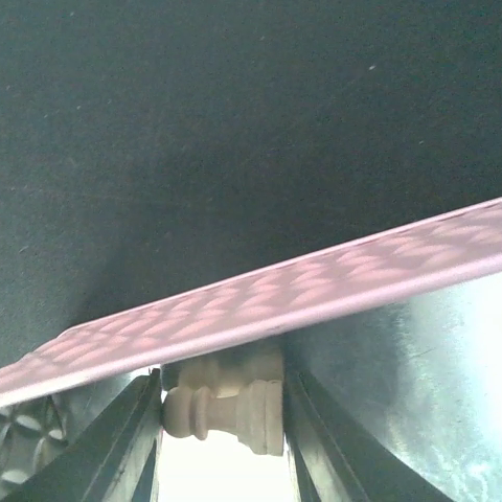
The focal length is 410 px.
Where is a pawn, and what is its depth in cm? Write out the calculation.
Location: (250, 415)
Opposite edges: (163, 417), (281, 417)
Apparent span = 281 - 163 = 118 px
Actual span ≈ 2.6 cm
Distance from the camera = focal length × actual span / apparent span = 410 × 2.6 / 118 = 9.0 cm
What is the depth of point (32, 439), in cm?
9.9
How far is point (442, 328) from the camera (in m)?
0.09
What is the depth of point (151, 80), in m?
0.10
